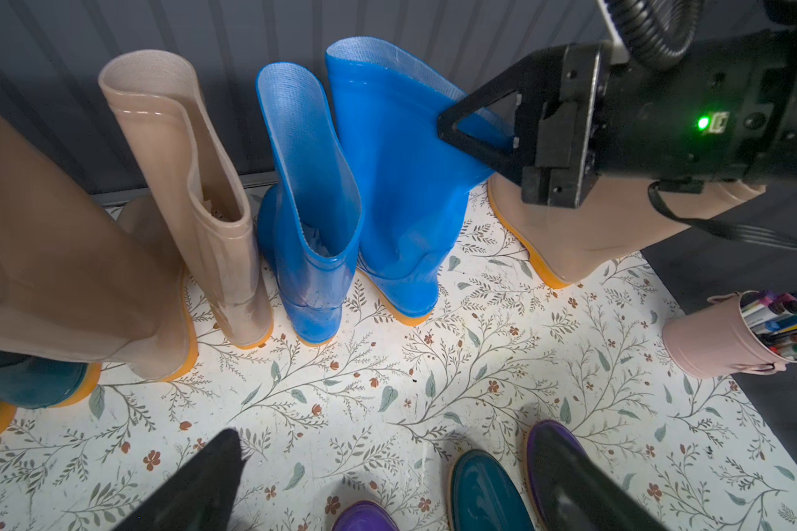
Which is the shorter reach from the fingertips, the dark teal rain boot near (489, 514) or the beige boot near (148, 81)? Closer one's the beige boot.
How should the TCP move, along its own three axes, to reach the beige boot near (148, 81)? Move the gripper 161 mm left, 95 mm up and 181 mm forward.
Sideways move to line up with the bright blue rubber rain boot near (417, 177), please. Approximately 28 mm right.
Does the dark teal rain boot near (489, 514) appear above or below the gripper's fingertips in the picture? In the picture, the dark teal rain boot near (489, 514) is below the gripper's fingertips.
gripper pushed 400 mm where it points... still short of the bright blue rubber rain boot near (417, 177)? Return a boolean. False
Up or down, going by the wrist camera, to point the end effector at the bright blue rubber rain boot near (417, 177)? Looks like up.
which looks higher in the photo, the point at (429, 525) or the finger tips In the photo, the finger tips appear higher than the point at (429, 525).
